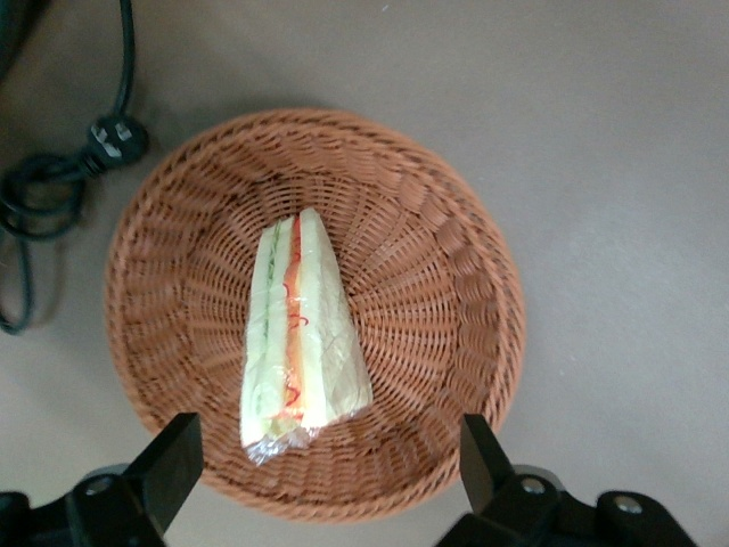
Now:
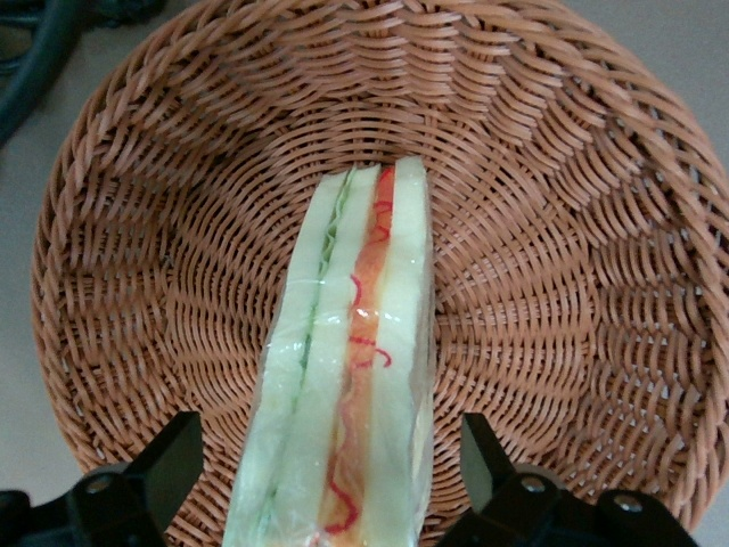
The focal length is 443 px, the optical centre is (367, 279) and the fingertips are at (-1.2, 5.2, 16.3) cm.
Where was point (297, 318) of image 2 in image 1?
[259, 311]
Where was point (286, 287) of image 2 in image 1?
[251, 297]
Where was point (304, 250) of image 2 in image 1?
[258, 274]
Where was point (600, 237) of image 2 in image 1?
[434, 227]
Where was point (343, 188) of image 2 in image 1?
[275, 235]
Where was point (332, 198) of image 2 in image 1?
[269, 242]
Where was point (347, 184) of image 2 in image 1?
[277, 231]
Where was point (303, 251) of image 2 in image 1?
[258, 275]
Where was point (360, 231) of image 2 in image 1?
[286, 257]
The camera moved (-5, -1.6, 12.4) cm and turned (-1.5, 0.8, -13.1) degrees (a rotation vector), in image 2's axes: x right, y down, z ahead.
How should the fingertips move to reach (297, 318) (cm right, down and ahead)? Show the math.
Match in image 1: (259, 311)
Lens distortion: small
Without the rotation = (259, 311) rotated by (1.5, -0.8, 13.1) degrees = (249, 273)
Parallax in x = 249 − 297 = -48 px
Pixels from centre = 249 − 367 = -118 px
Depth = (focal length × move right − pixels from centre × move ahead) ÷ parallax = (443 × (-5) − (-118) × 12.4) ÷ (-48) = (-2215 − (-1463.2)) ÷ (-48) = -751.8 ÷ (-48) = 15.7 cm
Right of the camera = (x − centre x) × depth ÷ focal length = (297 − 367) × 15.7 ÷ 443 = -2.5 cm
Down from the camera = (y − centre y) × depth ÷ focal length = (318 − 279) × 15.7 ÷ 443 = 1.4 cm
Offset = (right, down, depth) − fingertips = (-2.5, 1.4, 15.7) − (-1.2, 5.2, 16.3) = (-1.3, -3.8, -0.6) cm
Is that point where the fingertips would close? no
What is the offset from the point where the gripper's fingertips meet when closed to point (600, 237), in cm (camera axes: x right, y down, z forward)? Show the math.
Match in image 1: (434, 227)
Lens distortion: small
Without the rotation = (434, 227) rotated by (1.5, -0.8, 13.1) degrees = (439, 231)
Parallax in x = 439 − 600 = -161 px
Pixels from centre = 439 − 367 = 72 px
Depth = (focal length × move right − pixels from centre × move ahead) ÷ parallax = (443 × (-5) − 72 × 12.4) ÷ (-161) = (-2215 − 892.8) ÷ (-161) = -3107.8 ÷ (-161) = 19.3 cm
Right of the camera = (x − centre x) × depth ÷ focal length = (600 − 367) × 19.3 ÷ 443 = 10.2 cm
Down from the camera = (y − centre y) × depth ÷ focal length = (237 − 279) × 19.3 ÷ 443 = -1.8 cm
Offset = (right, down, depth) − fingertips = (10.2, -1.8, 19.3) − (-1.2, 5.2, 16.3) = (11.4, -7.0, 3.0) cm
Is that point where the fingertips would close? no
